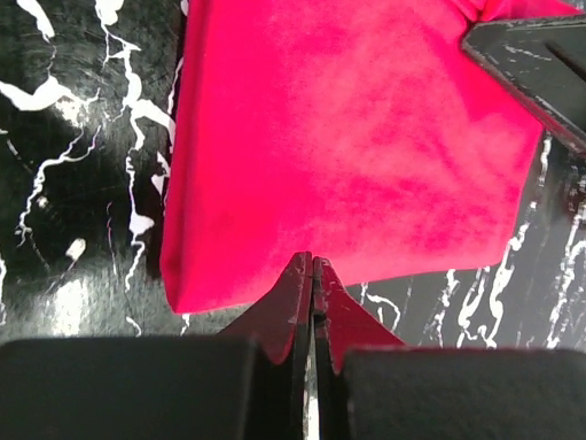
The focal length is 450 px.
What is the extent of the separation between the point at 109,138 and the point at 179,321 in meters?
0.075

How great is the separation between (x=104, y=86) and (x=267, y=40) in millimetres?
54

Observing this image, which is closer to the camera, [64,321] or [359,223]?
[64,321]

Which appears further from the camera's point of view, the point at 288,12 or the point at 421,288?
the point at 421,288

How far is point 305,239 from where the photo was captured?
0.595 feet

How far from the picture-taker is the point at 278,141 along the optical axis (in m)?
0.165

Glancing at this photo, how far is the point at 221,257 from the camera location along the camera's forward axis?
158 millimetres

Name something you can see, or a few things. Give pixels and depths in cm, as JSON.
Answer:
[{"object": "cloth", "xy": [341, 124], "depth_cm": 18.1}]

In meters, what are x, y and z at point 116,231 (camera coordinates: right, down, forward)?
(-0.058, 0.004, 0.152)

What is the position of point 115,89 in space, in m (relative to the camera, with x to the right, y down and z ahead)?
(-0.054, -0.040, 0.138)

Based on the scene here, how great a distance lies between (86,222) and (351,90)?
10.9cm

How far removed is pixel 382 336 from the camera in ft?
0.273

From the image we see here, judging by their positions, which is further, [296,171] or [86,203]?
[296,171]

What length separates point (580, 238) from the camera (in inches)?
16.32

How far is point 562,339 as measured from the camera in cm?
47.2

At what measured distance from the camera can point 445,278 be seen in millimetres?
285

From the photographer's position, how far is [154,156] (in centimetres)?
15.1

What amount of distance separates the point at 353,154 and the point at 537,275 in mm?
274
